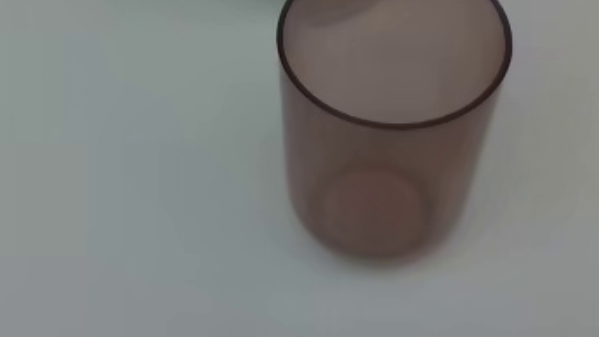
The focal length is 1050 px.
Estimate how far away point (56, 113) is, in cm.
43.6
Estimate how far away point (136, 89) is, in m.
0.441
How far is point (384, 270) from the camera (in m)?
0.387
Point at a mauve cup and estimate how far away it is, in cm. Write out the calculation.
Pixel: (396, 47)
Opposite edges: (283, 105), (493, 105)
Size in pixels = 493 - 283 = 210 px
Physical size ≈ 6.6 cm
Distance from the camera = focal length × physical size / size in pixels = 1050 × 6.6 / 210 = 33.0 cm
